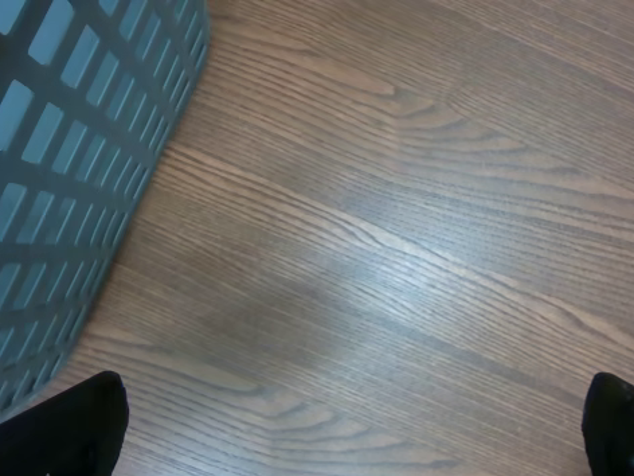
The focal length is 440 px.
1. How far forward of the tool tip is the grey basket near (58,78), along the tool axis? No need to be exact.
0.12 metres ahead.
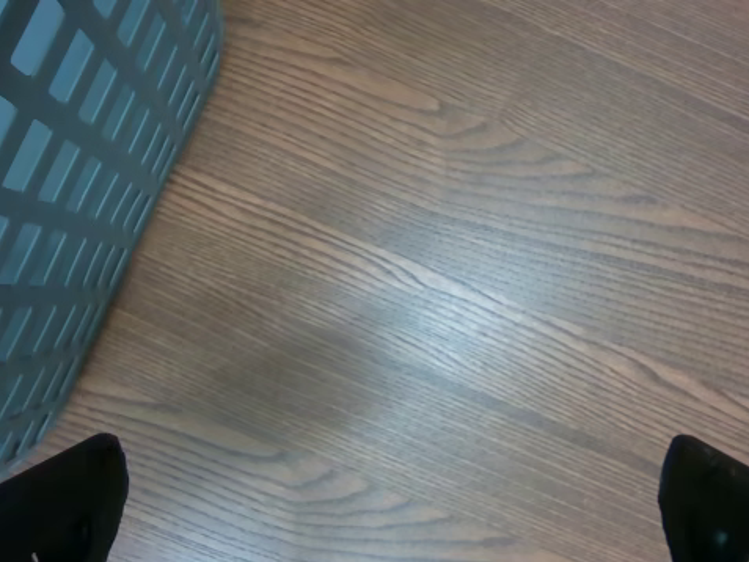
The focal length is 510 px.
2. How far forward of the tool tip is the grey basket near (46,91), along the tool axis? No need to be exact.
0.12 metres ahead.
